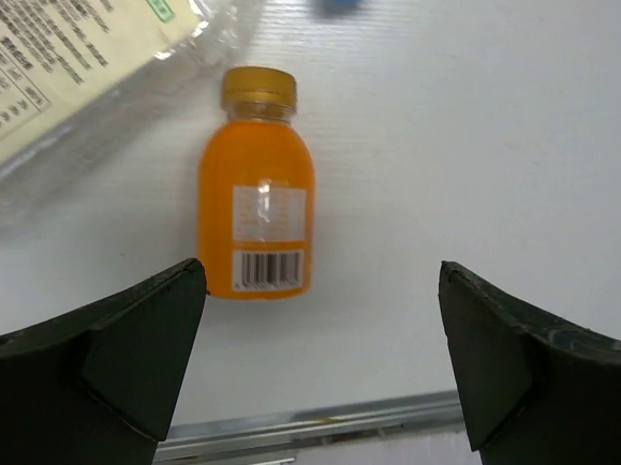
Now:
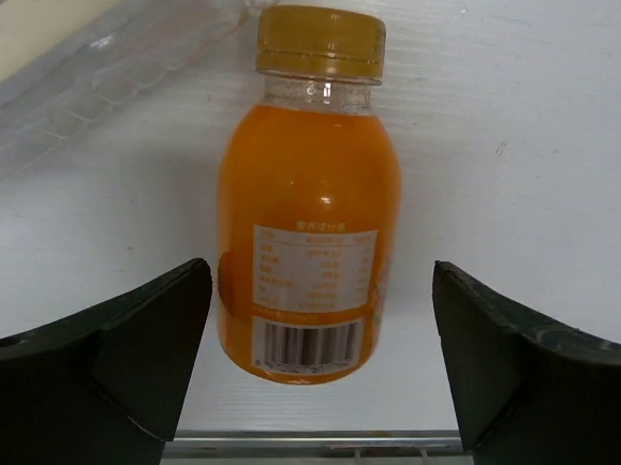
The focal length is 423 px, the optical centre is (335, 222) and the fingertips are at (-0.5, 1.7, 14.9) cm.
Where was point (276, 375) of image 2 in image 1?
[250, 293]
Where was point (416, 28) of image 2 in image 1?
[307, 82]
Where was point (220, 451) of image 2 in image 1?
[201, 458]
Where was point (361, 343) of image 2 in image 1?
[303, 270]
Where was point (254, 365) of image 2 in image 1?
[234, 290]
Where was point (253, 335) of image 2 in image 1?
[233, 265]
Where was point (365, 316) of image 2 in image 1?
[303, 250]
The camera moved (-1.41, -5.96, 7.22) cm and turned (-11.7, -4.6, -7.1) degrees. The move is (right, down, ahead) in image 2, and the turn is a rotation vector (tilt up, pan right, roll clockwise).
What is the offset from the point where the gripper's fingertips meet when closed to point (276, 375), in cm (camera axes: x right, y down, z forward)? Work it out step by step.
In image 1: (250, 293)
Lens distortion: small
Without the rotation = (250, 293) rotated by (11.7, 4.6, 7.1) degrees = (283, 197)
Disparity in y = 197 − 375 = -178 px
Pixels from centre = 197 − 222 = -25 px
Depth = (focal length × move down − pixels from centre × move ahead) / disparity = (423 × (-5.96) − (-25) × 7.22) / (-178) = (-2521.08 − (-180.5)) / (-178) = -2340.58 / (-178) = 13.1 cm
Right of the camera = (x − centre x) × depth / focal length = (276 − 335) × 13.1 / 423 = -1.8 cm
Down from the camera = (y − centre y) × depth / focal length = (375 − 222) × 13.1 / 423 = 4.7 cm
From the fingertips = (right, down, depth) − fingertips = (-1.8, 4.7, 13.1) − (-0.5, 1.7, 14.9) = (-1.3, 3.0, -1.8) cm
Would closing now pinch that exact spot? maybe
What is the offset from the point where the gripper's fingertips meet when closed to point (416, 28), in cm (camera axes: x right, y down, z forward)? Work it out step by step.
In image 1: (307, 82)
Lens distortion: small
Without the rotation = (307, 82) rotated by (11.7, 4.6, 7.1) degrees = (365, -23)
Disparity in x = 365 − 416 = -51 px
Pixels from centre = 365 − 335 = 30 px
Depth = (focal length × move right − pixels from centre × move ahead) / disparity = (423 × (-1.41) − 30 × 7.22) / (-51) = (-596.43 − 216.6) / (-51) = -813.03 / (-51) = 15.9 cm
Right of the camera = (x − centre x) × depth / focal length = (416 − 335) × 15.9 / 423 = 3.0 cm
Down from the camera = (y − centre y) × depth / focal length = (28 − 222) × 15.9 / 423 = -7.3 cm
From the fingertips = (right, down, depth) − fingertips = (3.0, -7.3, 15.9) − (-0.5, 1.7, 14.9) = (3.5, -9.0, 1.0) cm
Would closing now pinch that exact spot? no
